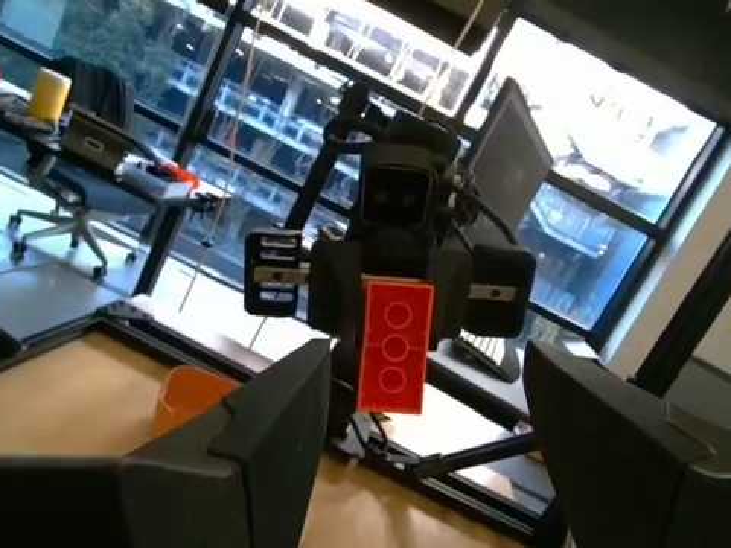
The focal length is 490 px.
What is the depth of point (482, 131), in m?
0.97
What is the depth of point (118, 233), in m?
3.26
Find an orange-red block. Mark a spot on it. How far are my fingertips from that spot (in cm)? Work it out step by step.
Where the fingertips would meet: at (428, 364), depth ≈ 11.0 cm
Orange-red block: at (399, 302), depth ≈ 24.2 cm
Ahead = object depth - fingertip depth = 24.2 - 11.0 = 13.2 cm
Right of the fingertips ≈ -0.2 cm
Down from the fingertips ≈ -0.8 cm
Total distance = sqrt(ahead^2 + right^2 + down^2) = sqrt(13.2^2 + (-0.2)^2 + (-0.8)^2) = 13.2 cm
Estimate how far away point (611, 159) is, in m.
3.43
